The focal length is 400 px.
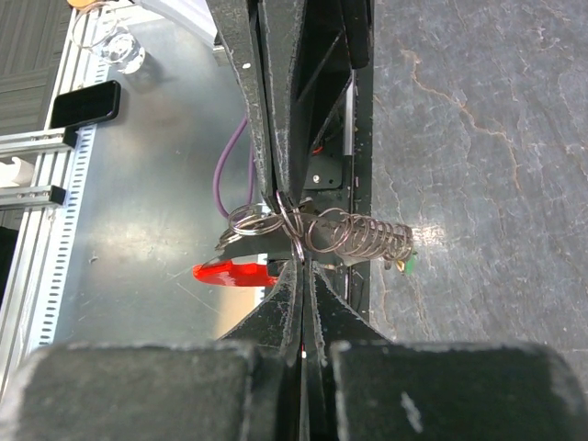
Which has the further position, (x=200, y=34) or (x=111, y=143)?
(x=111, y=143)

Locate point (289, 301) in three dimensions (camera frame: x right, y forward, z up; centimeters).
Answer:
(-0.1, 10.1, -2.1)

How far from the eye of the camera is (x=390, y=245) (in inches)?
8.10

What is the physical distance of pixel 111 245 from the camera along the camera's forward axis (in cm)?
64.7

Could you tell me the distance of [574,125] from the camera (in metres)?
0.477

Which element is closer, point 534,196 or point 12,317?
point 534,196

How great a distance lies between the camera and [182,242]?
23.88 inches

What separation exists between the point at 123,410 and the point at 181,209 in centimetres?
61.4

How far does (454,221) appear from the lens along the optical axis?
19.43 inches

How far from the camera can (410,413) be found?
1.19 inches

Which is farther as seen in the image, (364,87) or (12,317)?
(12,317)

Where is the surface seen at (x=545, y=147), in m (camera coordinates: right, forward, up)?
(0.315, 0.481, 0.092)

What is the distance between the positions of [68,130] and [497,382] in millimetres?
828

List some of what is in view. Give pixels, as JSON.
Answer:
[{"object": "coiled silver metal keyring", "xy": [358, 241]}]

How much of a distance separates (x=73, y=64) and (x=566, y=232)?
888 millimetres

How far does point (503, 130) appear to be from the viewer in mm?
503

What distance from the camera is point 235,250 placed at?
0.543 feet

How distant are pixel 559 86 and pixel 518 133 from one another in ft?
0.268
